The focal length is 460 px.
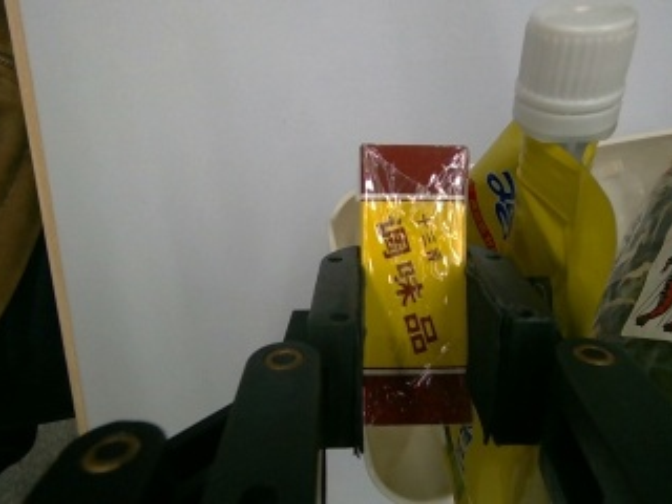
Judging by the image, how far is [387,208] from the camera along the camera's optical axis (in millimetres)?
99

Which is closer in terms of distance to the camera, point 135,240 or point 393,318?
point 393,318

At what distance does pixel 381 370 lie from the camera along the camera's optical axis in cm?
9.7

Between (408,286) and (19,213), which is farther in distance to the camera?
(19,213)

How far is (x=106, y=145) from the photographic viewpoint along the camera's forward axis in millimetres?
286

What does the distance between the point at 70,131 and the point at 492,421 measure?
0.298 meters

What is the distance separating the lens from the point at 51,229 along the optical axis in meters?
0.287

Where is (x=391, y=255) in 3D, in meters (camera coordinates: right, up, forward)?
(0.012, -0.001, 0.098)

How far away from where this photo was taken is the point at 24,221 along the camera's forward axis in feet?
1.120

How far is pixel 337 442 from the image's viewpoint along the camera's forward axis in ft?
0.251

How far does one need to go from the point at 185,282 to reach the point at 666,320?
9.78 inches

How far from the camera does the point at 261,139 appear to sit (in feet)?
0.946

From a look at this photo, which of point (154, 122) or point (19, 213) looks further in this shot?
point (19, 213)

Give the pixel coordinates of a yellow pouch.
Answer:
(544,221)

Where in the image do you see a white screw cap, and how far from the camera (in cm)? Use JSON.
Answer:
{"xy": [570, 70], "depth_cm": 9.6}

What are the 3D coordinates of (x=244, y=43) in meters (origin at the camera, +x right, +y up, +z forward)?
(-0.057, 0.132, 0.293)

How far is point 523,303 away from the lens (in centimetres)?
7.7

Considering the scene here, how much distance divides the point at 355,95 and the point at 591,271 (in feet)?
0.768

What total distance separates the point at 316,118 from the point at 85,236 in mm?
155
